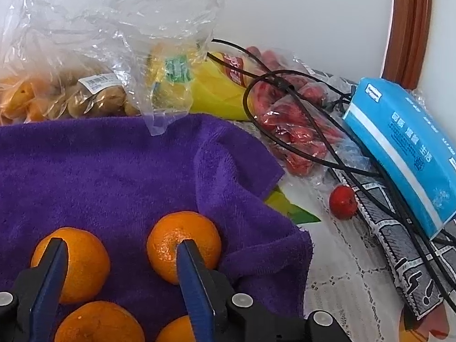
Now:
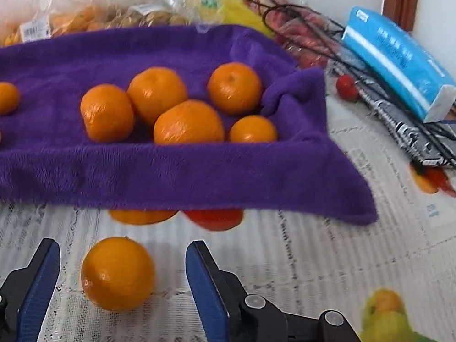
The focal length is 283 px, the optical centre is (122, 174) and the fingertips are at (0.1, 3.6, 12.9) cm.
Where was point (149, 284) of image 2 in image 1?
out of view
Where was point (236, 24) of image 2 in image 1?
[208, 112]
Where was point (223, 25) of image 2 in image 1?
[190, 116]
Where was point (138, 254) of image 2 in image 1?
out of view
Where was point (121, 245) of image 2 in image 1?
out of view
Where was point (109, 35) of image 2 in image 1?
[45, 130]
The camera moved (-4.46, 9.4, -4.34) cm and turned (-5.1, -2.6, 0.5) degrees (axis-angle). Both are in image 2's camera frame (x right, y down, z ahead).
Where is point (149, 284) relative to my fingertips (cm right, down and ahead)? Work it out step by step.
Same point in image 1: out of view, so can't triangulate
Estimated depth ~ 11.1 cm
Right of the camera ~ 1.1 cm
Down from the camera ~ 4.6 cm
Offset = (right, down, depth) - fingertips = (1.1, 4.6, 11.1) - (0.1, 3.6, 12.9) = (1.0, 1.0, -1.8) cm
Would the fingertips close on that exact spot? yes
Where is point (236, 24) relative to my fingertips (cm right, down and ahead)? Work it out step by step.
Same point in image 1: (208, 112)
Lens distortion: too large to triangulate
Estimated depth ~ 26.0 cm
Right of the camera ~ 12.5 cm
Down from the camera ~ -16.4 cm
Offset = (right, down, depth) - fingertips = (12.5, -16.4, 26.0) - (0.1, 3.6, 12.9) = (12.4, -20.0, 13.1) cm
Would the fingertips close on that exact spot? no
